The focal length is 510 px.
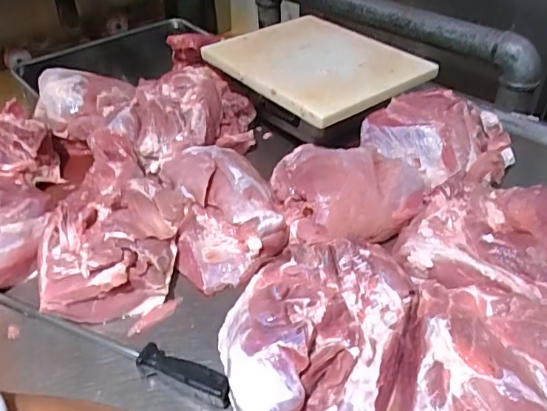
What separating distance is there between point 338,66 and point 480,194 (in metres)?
0.377

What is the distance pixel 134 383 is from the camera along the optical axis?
0.617 metres

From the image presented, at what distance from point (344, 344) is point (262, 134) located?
56.1 cm

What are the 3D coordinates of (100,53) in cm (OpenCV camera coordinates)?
(-58.2, -51.0, 170.9)

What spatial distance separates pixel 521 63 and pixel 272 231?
1265 millimetres

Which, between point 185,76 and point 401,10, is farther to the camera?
point 401,10

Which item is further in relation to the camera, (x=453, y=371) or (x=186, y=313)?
(x=186, y=313)

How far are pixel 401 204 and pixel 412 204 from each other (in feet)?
0.063

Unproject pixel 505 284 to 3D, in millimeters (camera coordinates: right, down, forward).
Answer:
(291, 99, 637)

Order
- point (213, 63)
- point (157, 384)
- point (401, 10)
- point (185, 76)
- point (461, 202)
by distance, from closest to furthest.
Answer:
point (157, 384), point (461, 202), point (185, 76), point (213, 63), point (401, 10)

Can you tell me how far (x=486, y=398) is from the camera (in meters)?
0.534

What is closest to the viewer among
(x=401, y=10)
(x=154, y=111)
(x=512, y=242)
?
(x=512, y=242)

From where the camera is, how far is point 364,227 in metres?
0.742

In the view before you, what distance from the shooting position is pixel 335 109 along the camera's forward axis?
832 millimetres

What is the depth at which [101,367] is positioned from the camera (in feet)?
2.099

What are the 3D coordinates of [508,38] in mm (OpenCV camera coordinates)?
(743, -530, 1609)

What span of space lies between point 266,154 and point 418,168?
1.046 feet

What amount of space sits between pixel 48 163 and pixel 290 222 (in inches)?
17.88

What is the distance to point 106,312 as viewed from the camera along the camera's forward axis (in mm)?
676

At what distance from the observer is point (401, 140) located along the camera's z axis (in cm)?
83.4

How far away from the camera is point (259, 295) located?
0.624 metres

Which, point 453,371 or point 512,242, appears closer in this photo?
point 453,371

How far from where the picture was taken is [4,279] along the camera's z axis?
2.312 feet
